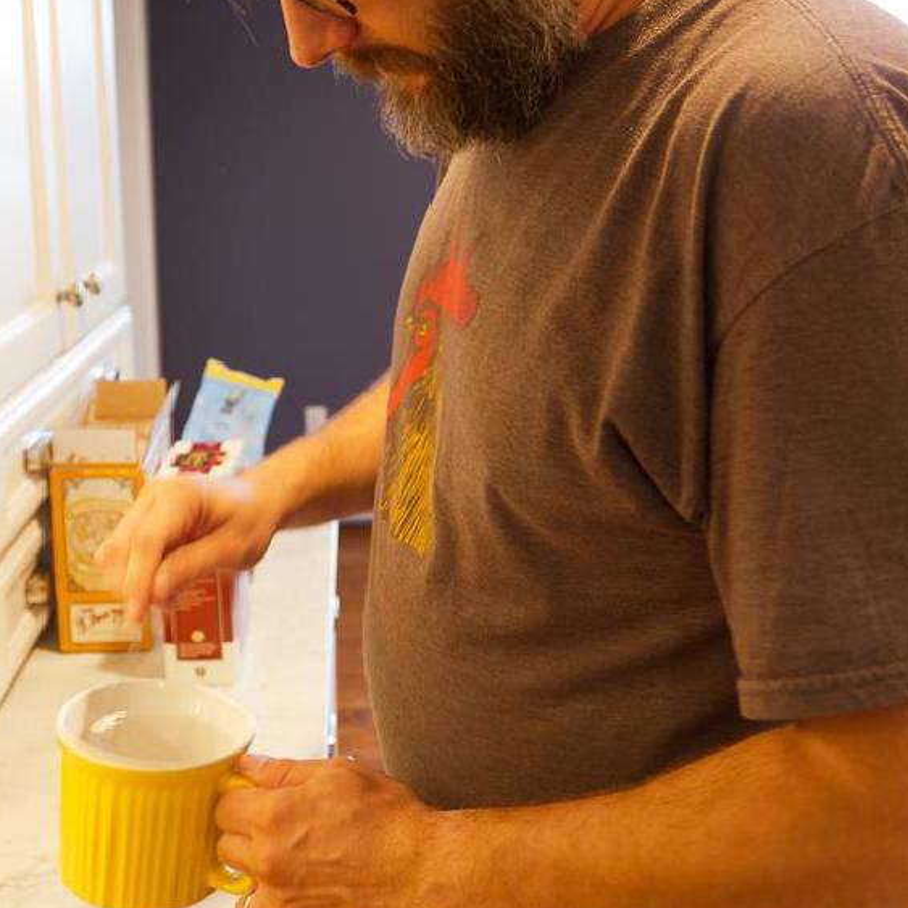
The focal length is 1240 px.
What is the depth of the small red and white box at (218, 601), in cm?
132.3
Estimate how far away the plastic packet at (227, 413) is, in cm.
175.5
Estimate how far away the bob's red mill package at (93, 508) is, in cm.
141.8
